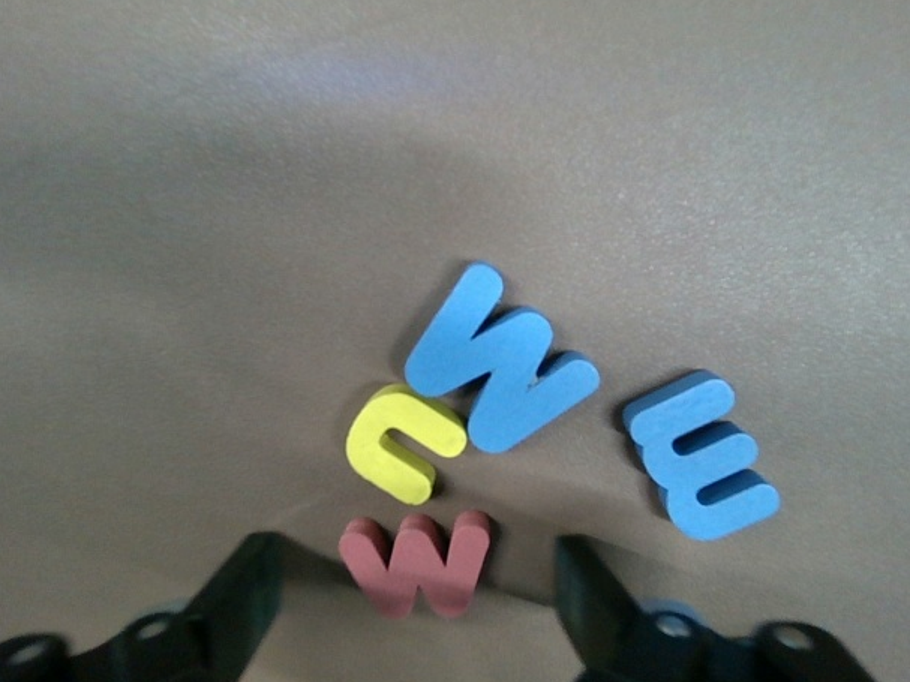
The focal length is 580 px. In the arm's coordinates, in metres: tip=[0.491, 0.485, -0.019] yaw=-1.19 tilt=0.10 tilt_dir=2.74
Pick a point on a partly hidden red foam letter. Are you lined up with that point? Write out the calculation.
Partly hidden red foam letter: pixel (389, 582)
Spot straight below the gripper: (419, 544)
Error right in the picture ≈ -0.006 m
Error up in the picture ≈ 0.001 m
Picture right, in the arm's axes = (cos(yaw), sin(yaw)) = (cos(-1.19), sin(-1.19)) = (0.372, -0.928)
Picture up, in the arm's axes = (-sin(yaw), cos(yaw)) = (0.928, 0.372)
Move = error right · picture right + error up · picture up = -0.006 · (0.372, -0.928) + 0.001 · (0.928, 0.372) = (-0.001, 0.006) m
Target = tip + move = (0.491, 0.485) + (-0.001, 0.006) = (0.490, 0.491) m
Length of the move = √((-0.001)² + 0.006²) = 0.006 m
Lined up (within 0.02 m)? 0.006 < 0.02, so yes
